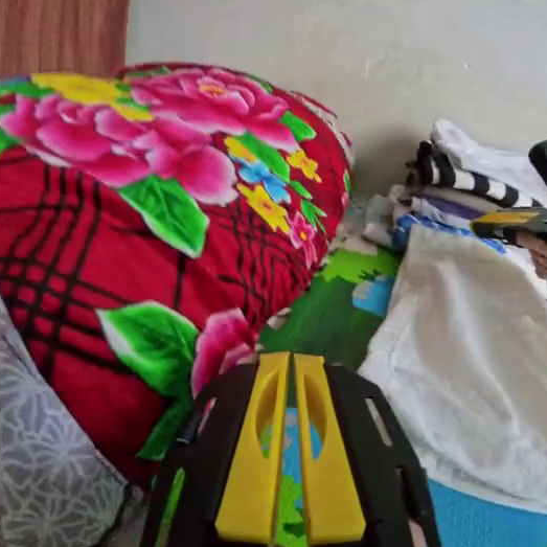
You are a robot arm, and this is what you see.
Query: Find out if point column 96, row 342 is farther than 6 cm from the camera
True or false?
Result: True
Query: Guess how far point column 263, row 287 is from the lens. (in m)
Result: 0.276 m
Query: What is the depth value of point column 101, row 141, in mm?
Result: 247 mm
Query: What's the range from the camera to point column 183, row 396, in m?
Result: 0.167 m
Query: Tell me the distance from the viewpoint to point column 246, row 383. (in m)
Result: 0.097 m
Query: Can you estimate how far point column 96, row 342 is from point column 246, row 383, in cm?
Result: 9.5 cm
